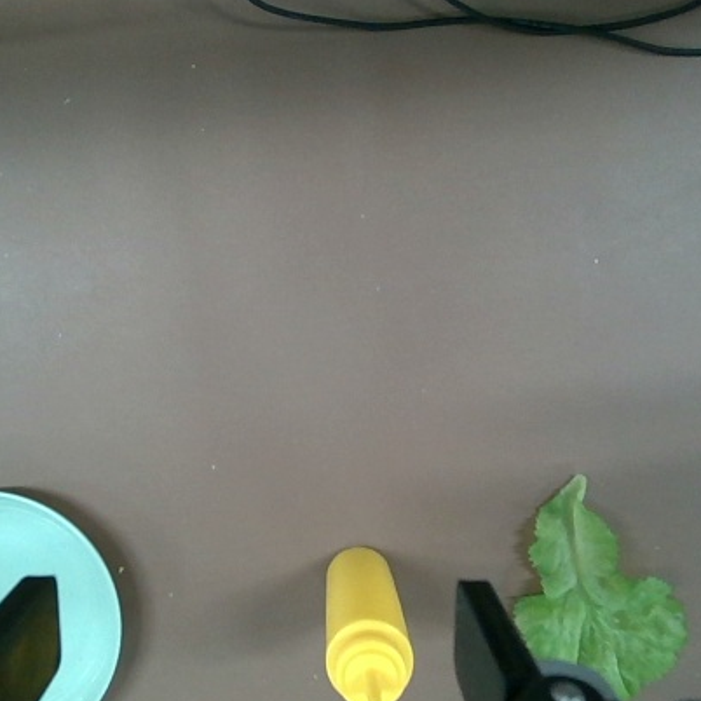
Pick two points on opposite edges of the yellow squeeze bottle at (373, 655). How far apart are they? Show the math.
True size ≈ 4.8 cm
Edges: (325, 655), (414, 655)
Apparent size = 414 − 325 = 89 px
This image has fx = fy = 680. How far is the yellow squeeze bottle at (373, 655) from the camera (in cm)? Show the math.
Depth = focal length × true size ÷ apparent size = 680 × 4.8 ÷ 89 = 36.7 cm
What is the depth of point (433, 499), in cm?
49.9
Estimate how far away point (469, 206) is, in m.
0.489
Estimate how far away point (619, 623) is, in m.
0.484
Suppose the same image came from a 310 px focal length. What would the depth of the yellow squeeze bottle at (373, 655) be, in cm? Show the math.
Depth = focal length × true size ÷ apparent size = 310 × 4.8 ÷ 89 = 16.7 cm
